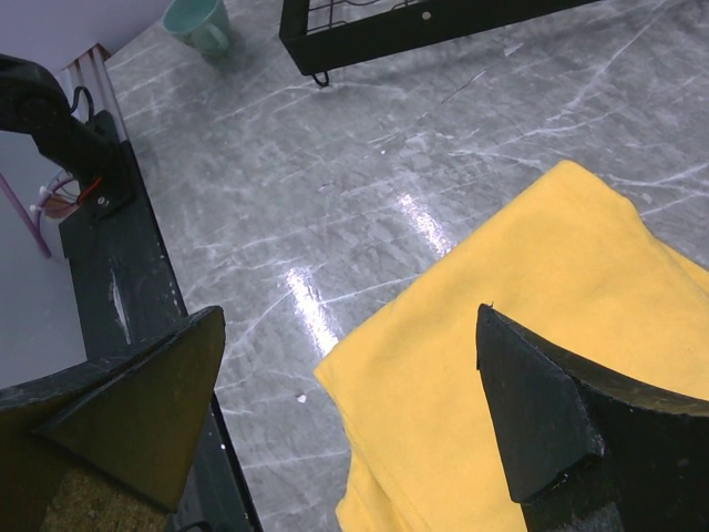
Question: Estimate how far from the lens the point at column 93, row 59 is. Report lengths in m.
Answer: Looks like 0.720 m.

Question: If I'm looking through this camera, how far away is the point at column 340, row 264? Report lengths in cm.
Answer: It's 39.9 cm away.

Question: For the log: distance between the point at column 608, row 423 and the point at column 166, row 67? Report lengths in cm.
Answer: Around 73.0 cm, point to point.

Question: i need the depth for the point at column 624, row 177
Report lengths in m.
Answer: Around 0.341 m.

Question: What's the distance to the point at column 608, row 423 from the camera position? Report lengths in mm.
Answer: The camera is 67 mm from the point at column 608, row 423.

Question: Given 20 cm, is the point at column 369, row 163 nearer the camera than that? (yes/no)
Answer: no

